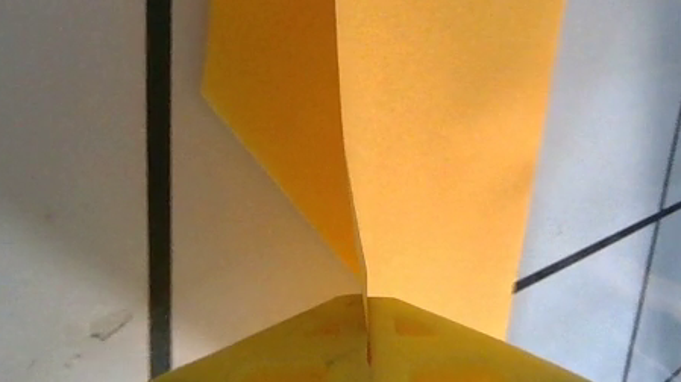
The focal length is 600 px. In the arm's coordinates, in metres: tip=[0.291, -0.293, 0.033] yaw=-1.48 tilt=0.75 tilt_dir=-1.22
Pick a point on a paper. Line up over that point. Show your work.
Paper: at (460, 12)
Where the gripper would land: (273, 264)
Offset right in the picture ≈ 0.047 m
Offset up in the picture ≈ 0.042 m
Picture right, in the arm's axes = (cos(yaw), sin(yaw)) = (cos(-1.48), sin(-1.48)) = (0.091, -0.996)
Picture up, in the arm's axes = (-sin(yaw), cos(yaw)) = (0.996, 0.091)
Move = offset right · picture right + offset up · picture up = 0.047 · (0.091, -0.996) + 0.042 · (0.996, 0.091) = (0.046, -0.043) m
Target = tip + move = (0.291, -0.293) + (0.046, -0.043) = (0.337, -0.336) m
Length of the move = √(0.046² + (-0.043)²) = 0.063 m
Lined up already (within 0.02 m)? 0.063 ≥ 0.02, so no
